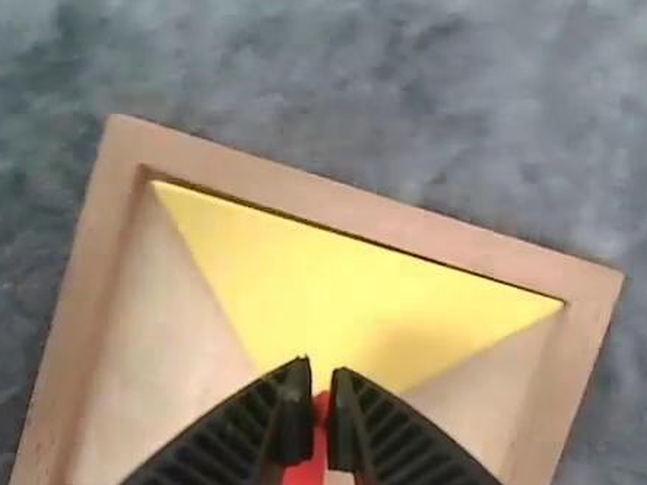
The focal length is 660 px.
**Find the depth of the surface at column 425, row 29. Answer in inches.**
6.3 in.

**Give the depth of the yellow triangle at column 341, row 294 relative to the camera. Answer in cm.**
I'd say 16.0 cm.

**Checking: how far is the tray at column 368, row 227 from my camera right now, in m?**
It's about 0.158 m away.

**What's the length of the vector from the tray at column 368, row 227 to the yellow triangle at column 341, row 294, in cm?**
Around 1.8 cm.

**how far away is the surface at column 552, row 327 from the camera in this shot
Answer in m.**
Depth: 0.160 m.

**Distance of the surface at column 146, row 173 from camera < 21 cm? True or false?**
True

